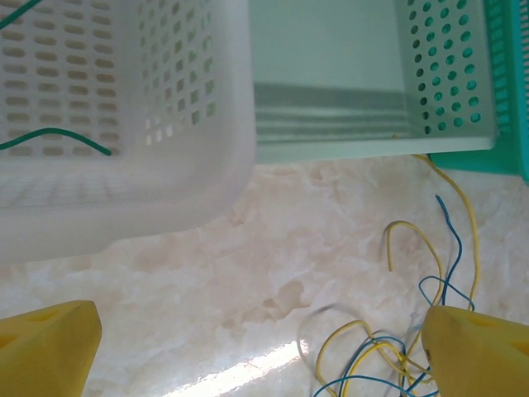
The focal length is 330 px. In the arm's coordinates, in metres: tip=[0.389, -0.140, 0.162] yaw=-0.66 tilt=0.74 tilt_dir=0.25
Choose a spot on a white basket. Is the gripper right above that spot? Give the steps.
White basket: pixel (165, 149)
Where the gripper would land: (156, 272)
Error right in the image ≈ -0.008 m (measured in the arm's xy plane; from this camera angle, the point appears right of the landing spot)
Error up in the image ≈ 0.072 m
Image right, in the arm's axes = (cos(yaw), sin(yaw)) = (cos(-0.66), sin(-0.66)) = (0.790, -0.613)
Image up, in the arm's axes = (-sin(yaw), cos(yaw)) = (0.613, 0.790)
Move = error right · image right + error up · image up = -0.008 · (0.790, -0.613) + 0.072 · (0.613, 0.790) = (0.038, 0.062) m
Goal = tip + move = (0.389, -0.140) + (0.038, 0.062) = (0.427, -0.078) m
Length of the move = √(0.038² + 0.062²) = 0.073 m
Lined up (within 0.02 m)? 0.073 ≥ 0.02, so no
